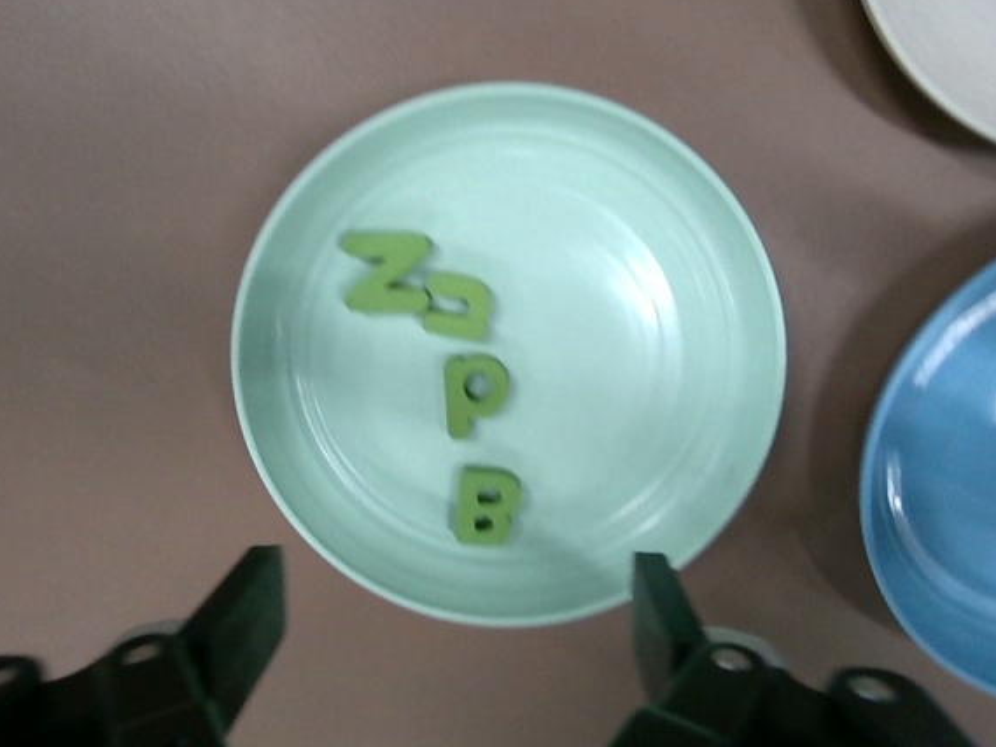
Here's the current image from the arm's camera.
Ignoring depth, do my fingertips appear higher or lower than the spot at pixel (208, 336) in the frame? The fingertips are lower in the frame.
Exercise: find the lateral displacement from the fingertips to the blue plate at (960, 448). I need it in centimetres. Best guess: 19.0 centimetres to the right.
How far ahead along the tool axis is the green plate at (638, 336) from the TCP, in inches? The green plate at (638, 336) is 3.9 inches ahead.
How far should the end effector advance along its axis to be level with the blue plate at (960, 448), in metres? 0.101 metres along the approach axis.
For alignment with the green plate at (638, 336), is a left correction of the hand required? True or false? false
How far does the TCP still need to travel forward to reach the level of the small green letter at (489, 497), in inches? Roughly 4.0 inches ahead of the tips.
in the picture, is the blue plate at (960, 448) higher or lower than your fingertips In the picture, the blue plate at (960, 448) appears higher than the fingertips.
